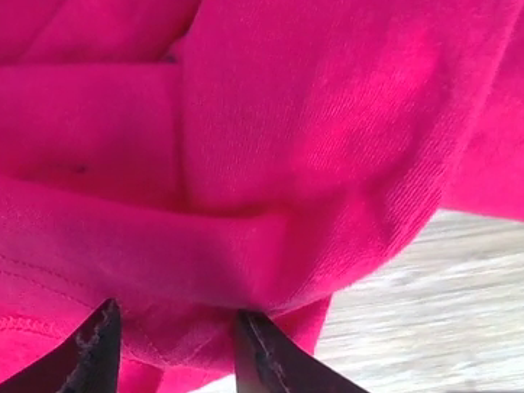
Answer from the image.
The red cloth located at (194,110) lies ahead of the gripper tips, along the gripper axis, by 21 mm.
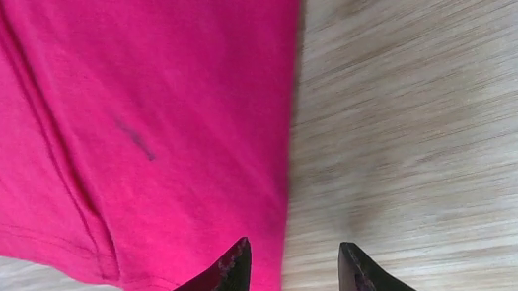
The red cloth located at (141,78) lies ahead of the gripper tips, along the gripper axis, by 35 mm.
